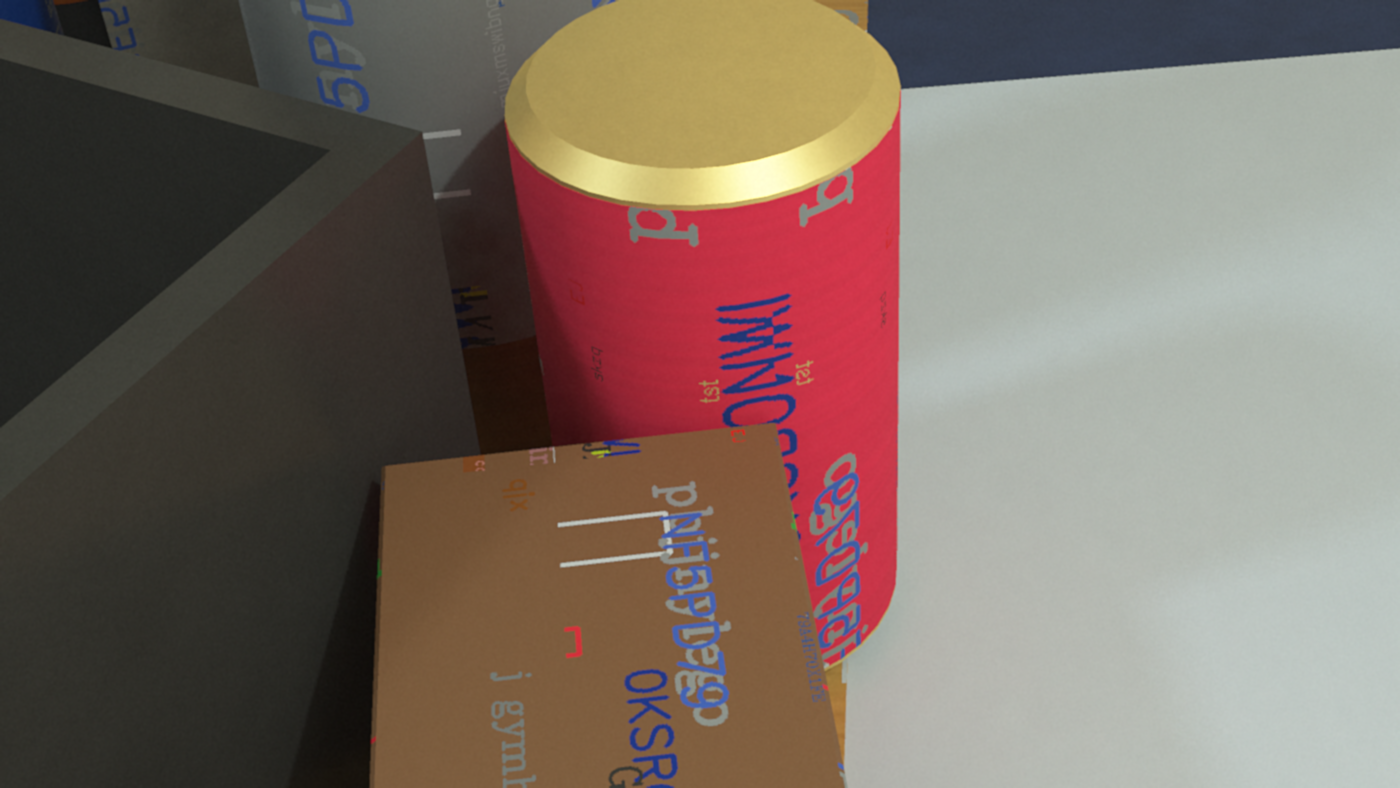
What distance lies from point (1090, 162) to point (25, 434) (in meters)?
0.323

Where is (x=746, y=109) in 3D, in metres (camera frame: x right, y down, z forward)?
(0.007, -0.046, 0.311)

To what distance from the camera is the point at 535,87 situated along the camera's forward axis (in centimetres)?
32.0

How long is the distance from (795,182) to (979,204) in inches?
8.22

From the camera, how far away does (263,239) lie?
0.969 feet

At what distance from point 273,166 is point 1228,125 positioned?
293 mm

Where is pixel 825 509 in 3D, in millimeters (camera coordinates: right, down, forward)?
(23, 21, 348)

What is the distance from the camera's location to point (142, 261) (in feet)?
1.179

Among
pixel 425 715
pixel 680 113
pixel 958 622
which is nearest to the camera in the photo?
pixel 425 715

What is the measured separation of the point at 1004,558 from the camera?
40.4 cm

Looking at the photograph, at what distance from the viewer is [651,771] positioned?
0.272 metres

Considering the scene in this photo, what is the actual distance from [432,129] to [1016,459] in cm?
14.9

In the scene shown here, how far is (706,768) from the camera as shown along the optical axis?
272 mm

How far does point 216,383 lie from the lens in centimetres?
28.7

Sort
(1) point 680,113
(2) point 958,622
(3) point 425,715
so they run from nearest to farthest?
(3) point 425,715, (1) point 680,113, (2) point 958,622

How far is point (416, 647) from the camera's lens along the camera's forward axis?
0.293 m

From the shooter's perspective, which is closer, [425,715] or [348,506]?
[425,715]

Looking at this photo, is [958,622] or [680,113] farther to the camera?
[958,622]

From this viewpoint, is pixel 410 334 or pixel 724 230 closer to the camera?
pixel 724 230

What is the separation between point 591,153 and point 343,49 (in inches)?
3.00

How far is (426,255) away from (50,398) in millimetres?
77

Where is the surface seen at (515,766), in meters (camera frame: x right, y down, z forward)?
(-0.026, 0.053, 0.274)

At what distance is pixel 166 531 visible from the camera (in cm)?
28.6
